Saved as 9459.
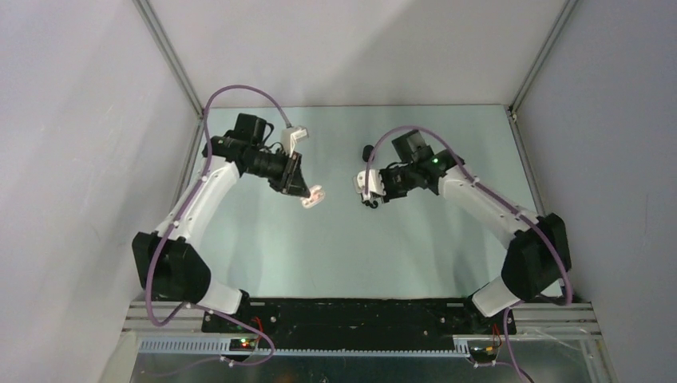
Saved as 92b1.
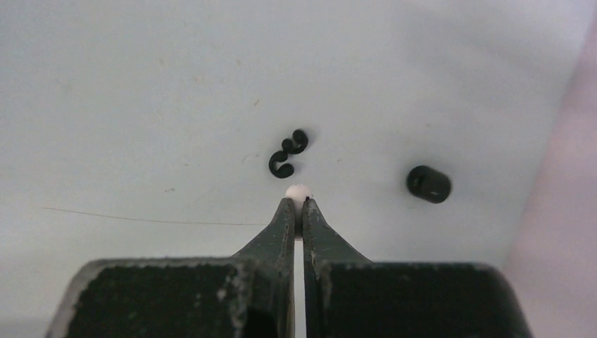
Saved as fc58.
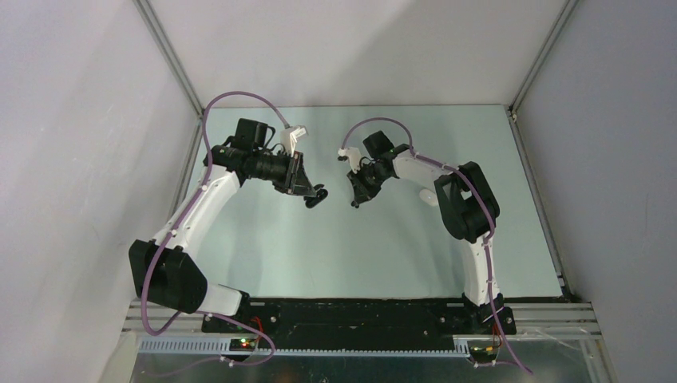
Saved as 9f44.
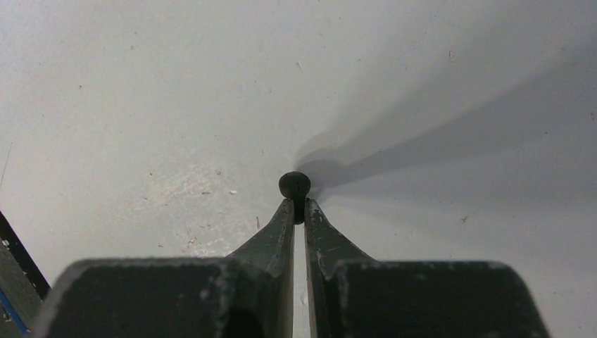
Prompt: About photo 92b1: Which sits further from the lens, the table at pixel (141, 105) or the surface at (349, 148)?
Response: surface at (349, 148)

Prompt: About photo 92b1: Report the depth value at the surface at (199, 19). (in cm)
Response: 24.8

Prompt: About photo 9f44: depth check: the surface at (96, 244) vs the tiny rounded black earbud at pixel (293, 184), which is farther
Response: surface at (96, 244)

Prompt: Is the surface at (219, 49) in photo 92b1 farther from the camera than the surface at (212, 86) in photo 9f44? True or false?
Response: True.

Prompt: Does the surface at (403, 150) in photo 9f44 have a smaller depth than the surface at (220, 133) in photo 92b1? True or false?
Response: True.

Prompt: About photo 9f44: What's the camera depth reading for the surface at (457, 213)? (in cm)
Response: 13.8

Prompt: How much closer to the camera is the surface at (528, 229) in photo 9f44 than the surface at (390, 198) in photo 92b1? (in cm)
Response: 23.8

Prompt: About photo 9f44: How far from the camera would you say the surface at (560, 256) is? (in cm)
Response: 12.8

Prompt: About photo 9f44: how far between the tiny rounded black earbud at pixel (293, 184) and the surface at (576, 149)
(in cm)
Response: 11.8

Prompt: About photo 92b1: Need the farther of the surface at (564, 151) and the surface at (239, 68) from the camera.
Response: surface at (564, 151)

